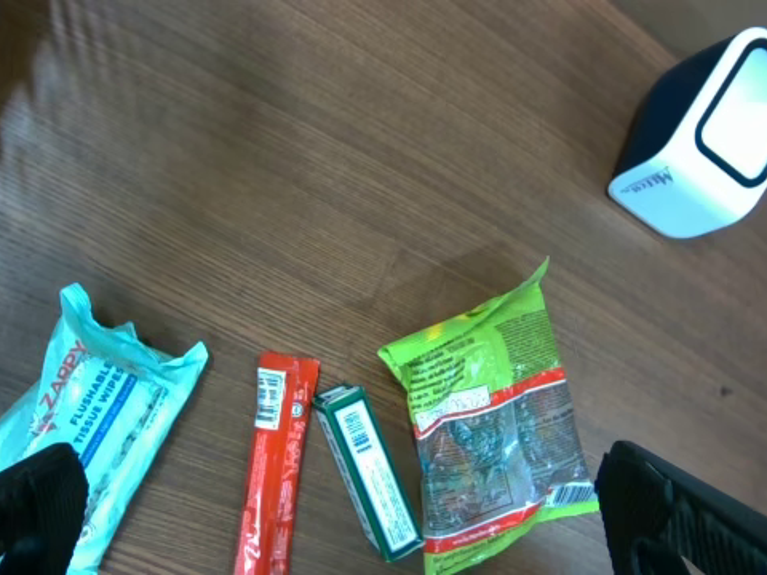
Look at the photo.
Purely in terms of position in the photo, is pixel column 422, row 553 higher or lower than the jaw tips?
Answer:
Lower
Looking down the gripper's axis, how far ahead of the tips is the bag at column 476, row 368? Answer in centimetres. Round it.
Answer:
Approximately 18 cm
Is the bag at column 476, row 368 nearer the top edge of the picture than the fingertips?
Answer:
Yes
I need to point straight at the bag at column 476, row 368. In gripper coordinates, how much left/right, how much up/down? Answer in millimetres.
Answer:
Right: 78 mm, down: 103 mm
